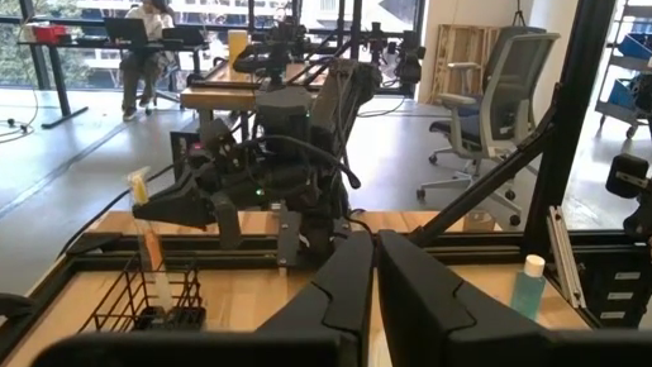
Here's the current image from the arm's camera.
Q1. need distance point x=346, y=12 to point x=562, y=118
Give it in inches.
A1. 154.0 inches

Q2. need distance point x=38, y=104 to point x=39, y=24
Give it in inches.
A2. 34.9 inches

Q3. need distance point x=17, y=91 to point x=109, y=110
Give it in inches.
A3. 35.8 inches

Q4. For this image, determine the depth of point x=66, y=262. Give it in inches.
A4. 24.2 inches

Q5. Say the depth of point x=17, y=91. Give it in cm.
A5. 416.7 centimetres

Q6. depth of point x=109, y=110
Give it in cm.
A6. 423.8 centimetres

